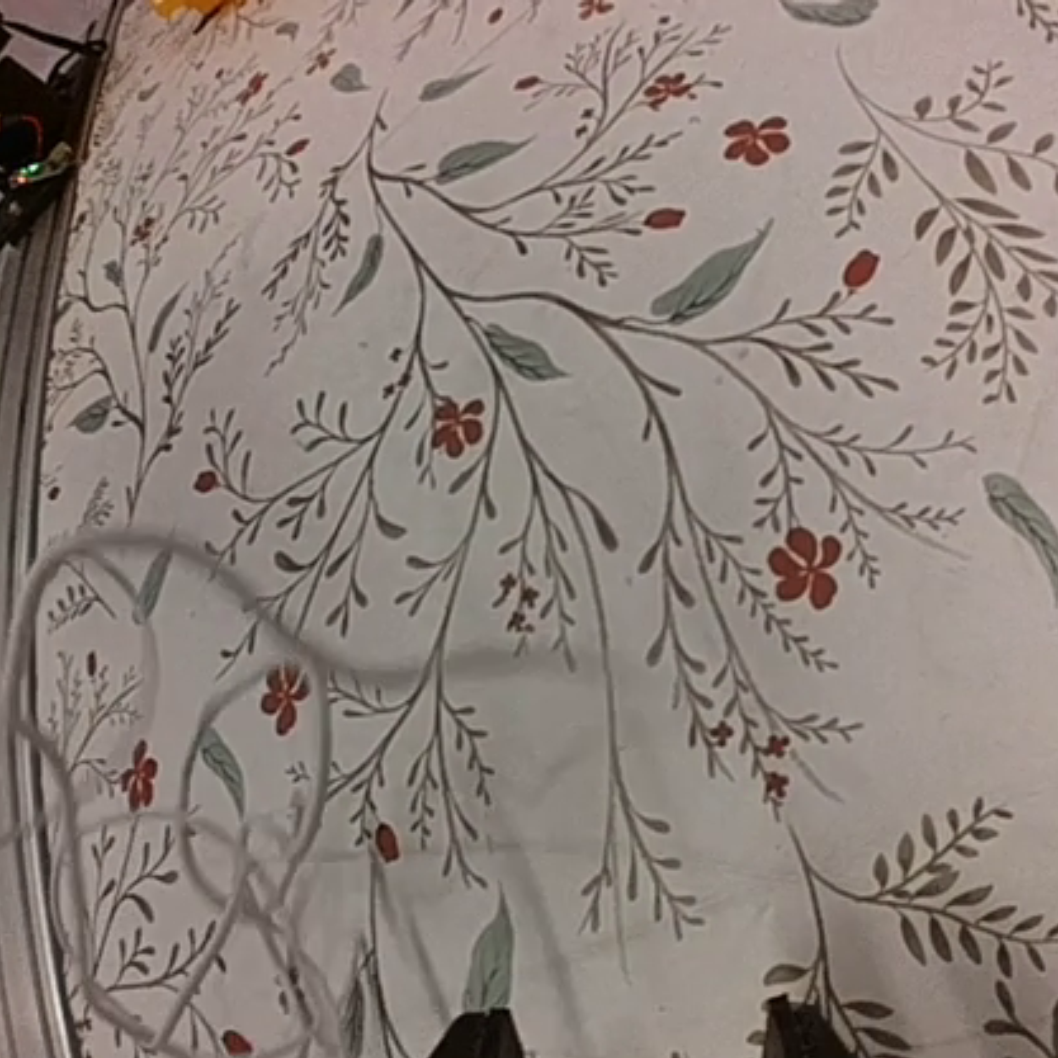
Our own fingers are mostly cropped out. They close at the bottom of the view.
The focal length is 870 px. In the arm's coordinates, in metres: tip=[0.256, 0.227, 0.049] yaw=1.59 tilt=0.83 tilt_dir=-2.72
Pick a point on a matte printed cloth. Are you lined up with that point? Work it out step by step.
Matte printed cloth: pixel (828, 450)
Going straight down, the gripper lands at: (743, 994)
Gap right in the picture ≈ 0.021 m
Gap up in the picture ≈ 0.093 m
Picture right, in the arm's axes = (cos(yaw), sin(yaw)) = (cos(1.59), sin(1.59)) = (-0.019, 1.000)
Picture up, in the arm's axes = (-sin(yaw), cos(yaw)) = (-1.000, -0.019)
Move = gap right * picture right + gap up * picture up = 0.021 * (-0.019, 1.000) + 0.093 * (-1.000, -0.019) = (-0.093, 0.019) m
New position = tip + move = (0.256, 0.227) + (-0.093, 0.019) = (0.163, 0.246) m
Length of the move = sqrt((-0.093)^2 + 0.019^2) = 0.095 m
Lined up (within 0.02 m)? 0.095 >= 0.02, so no
